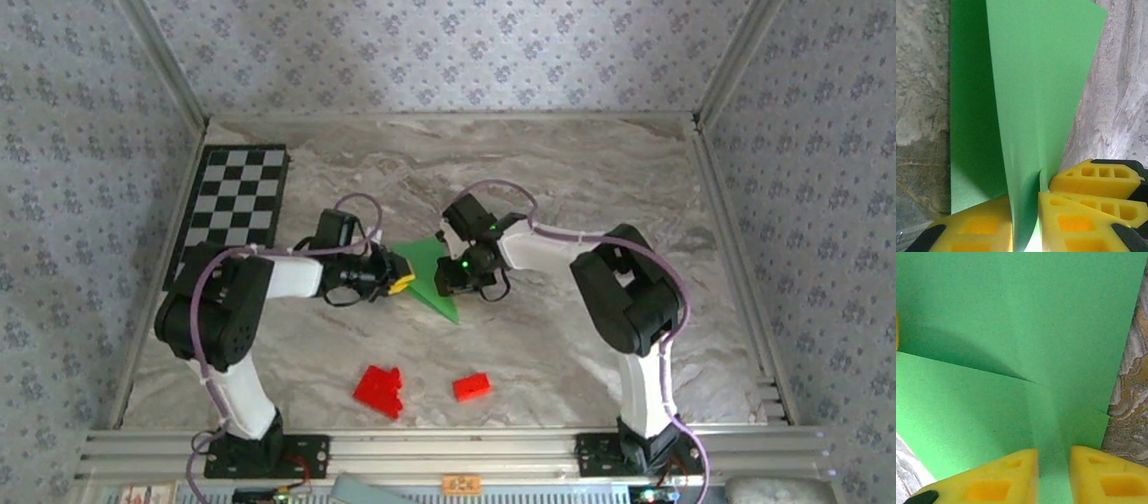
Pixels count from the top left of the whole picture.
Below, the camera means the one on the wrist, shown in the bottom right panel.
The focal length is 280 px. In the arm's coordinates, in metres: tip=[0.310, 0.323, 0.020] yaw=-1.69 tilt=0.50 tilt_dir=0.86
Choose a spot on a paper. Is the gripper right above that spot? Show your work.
Paper: at (1052, 469)
Spot straight below the gripper: (1058, 458)
Gap right in the image ≈ -0.002 m
Gap up in the image ≈ -0.005 m
Image right, in the arm's axes = (cos(yaw), sin(yaw)) = (cos(-1.69), sin(-1.69)) = (-0.119, -0.993)
Image up, in the arm's axes = (-sin(yaw), cos(yaw)) = (0.993, -0.119)
Move = gap right × image right + gap up × image up = -0.002 × (-0.119, -0.993) + (-0.005) × (0.993, -0.119) = (-0.005, 0.003) m
Goal = tip + move = (0.310, 0.323) + (-0.005, 0.003) = (0.305, 0.326) m
Length of the move = √((-0.005)² + 0.003²) = 0.006 m
Lined up (within 0.02 m)? 0.006 < 0.02, so yes
